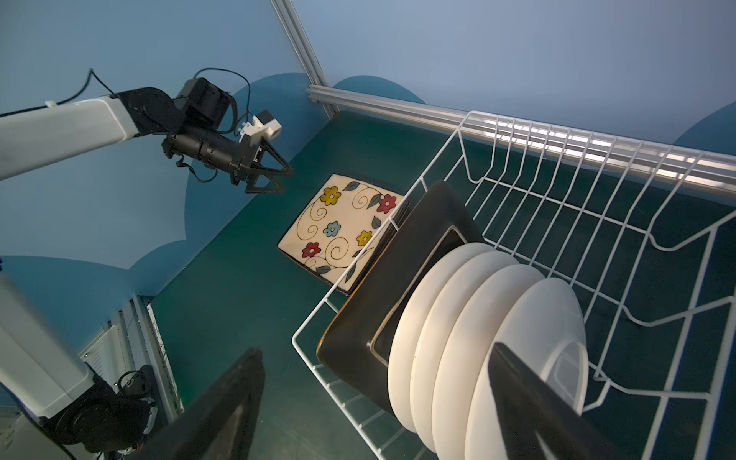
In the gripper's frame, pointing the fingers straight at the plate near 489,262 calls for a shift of 114 millimetres to the right and 61 millimetres down.
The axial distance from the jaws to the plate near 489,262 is 140 millimetres.
